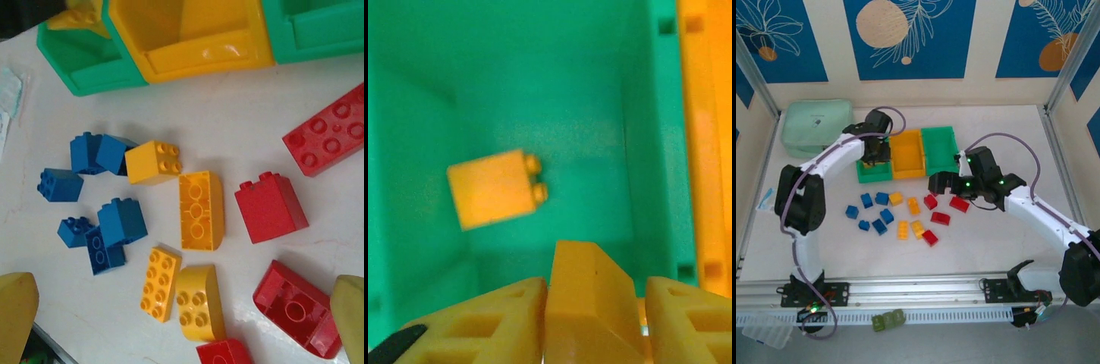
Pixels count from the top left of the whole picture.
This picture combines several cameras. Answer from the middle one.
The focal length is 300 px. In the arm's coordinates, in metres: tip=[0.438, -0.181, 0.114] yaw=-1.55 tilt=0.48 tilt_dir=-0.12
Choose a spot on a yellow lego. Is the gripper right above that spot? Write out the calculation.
Yellow lego: pixel (591, 299)
Going straight down, the gripper lands at: (596, 292)
Offset right in the picture ≈ -0.003 m
Offset up in the picture ≈ 0.004 m
Picture right, in the arm's axes = (cos(yaw), sin(yaw)) = (cos(-1.55), sin(-1.55)) = (0.021, -1.000)
Picture up, in the arm's axes = (-sin(yaw), cos(yaw)) = (1.000, 0.021)
Move = offset right * picture right + offset up * picture up = -0.003 * (0.021, -1.000) + 0.004 * (1.000, 0.021) = (0.004, 0.003) m
New position = tip + move = (0.438, -0.181) + (0.004, 0.003) = (0.442, -0.178) m
Distance to move = sqrt(0.004^2 + 0.003^2) = 0.005 m
Lined up (within 0.02 m)? 0.005 < 0.02, so yes
